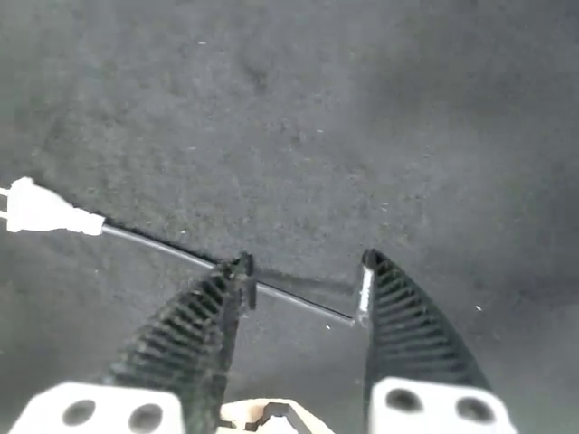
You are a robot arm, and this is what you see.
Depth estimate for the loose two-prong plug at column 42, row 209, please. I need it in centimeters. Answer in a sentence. The distance between the lens and the loose two-prong plug at column 42, row 209 is 19.6 centimeters.
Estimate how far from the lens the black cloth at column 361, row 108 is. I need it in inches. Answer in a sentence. The z-distance from the camera to the black cloth at column 361, row 108 is 6.5 inches.
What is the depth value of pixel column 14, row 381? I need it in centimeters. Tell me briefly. The depth of pixel column 14, row 381 is 27.0 centimeters.
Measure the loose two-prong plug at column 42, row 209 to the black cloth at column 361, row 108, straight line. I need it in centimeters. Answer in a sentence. The loose two-prong plug at column 42, row 209 and the black cloth at column 361, row 108 sit about 15.5 centimeters from each other.
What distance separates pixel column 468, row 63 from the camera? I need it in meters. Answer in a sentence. Looking through the camera, pixel column 468, row 63 is about 0.155 meters away.
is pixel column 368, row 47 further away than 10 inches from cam nope
